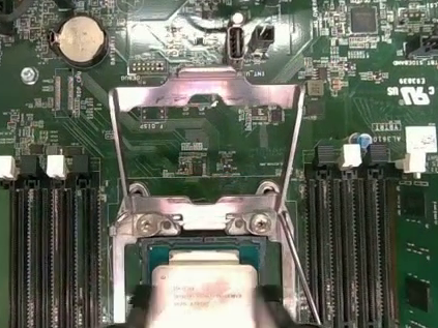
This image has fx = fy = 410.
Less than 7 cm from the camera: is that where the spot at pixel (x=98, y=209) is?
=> No
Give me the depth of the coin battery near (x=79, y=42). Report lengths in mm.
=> Around 167 mm
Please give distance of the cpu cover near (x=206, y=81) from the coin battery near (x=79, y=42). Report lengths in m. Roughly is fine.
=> Around 0.06 m
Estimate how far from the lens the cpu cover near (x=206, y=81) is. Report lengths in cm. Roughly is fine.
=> Around 17 cm
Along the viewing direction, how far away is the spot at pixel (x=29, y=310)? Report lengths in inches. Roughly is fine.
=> Around 7 in
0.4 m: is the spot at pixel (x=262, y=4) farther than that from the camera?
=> No
